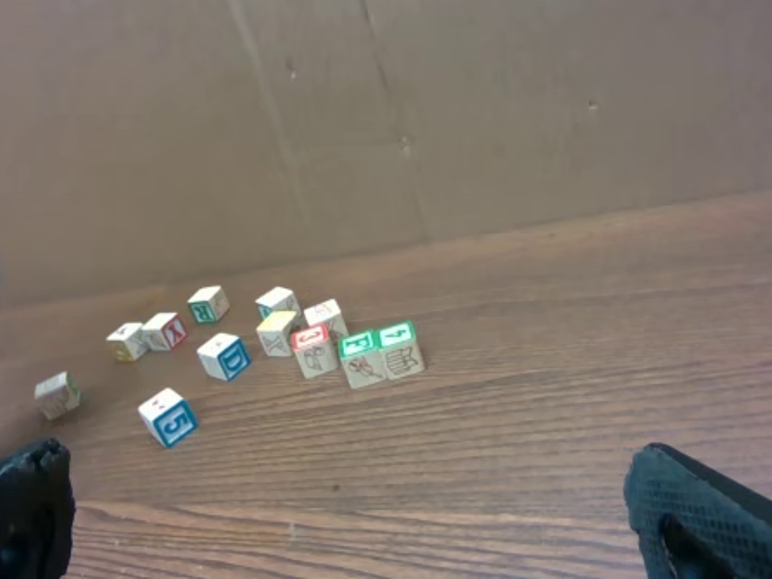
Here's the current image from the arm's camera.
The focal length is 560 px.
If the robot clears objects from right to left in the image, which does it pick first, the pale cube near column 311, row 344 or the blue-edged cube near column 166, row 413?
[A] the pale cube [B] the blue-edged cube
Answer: A
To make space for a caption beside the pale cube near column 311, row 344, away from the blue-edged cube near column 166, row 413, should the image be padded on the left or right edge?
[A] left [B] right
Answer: B
